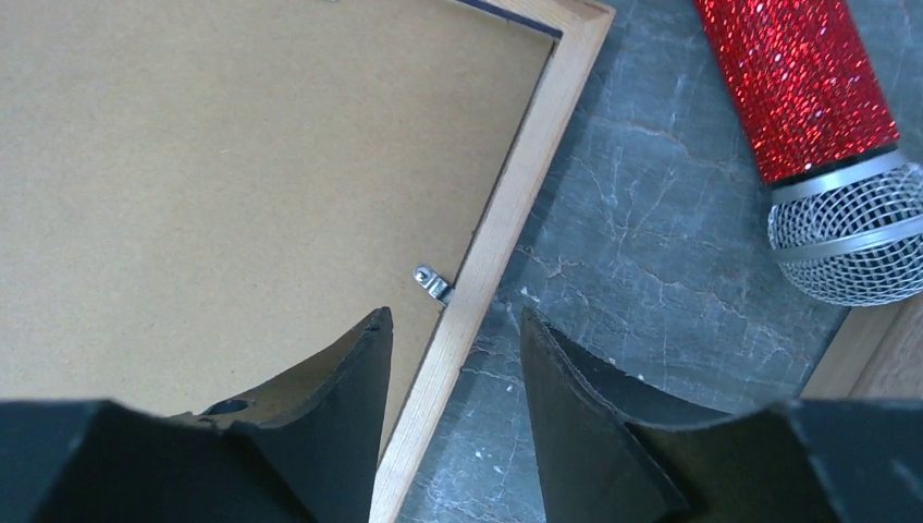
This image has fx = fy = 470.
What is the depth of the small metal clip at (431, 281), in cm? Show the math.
True size ≈ 1.9 cm
Endpoints: (416, 268), (450, 298)
Size in pixels = √((450 - 416)² + (298 - 268)²) = 45 px
Depth = focal length × true size / size in pixels = 470 × 1.9 / 45 = 19.8 cm
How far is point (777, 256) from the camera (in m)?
0.17
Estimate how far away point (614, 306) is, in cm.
19.9
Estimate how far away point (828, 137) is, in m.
0.15
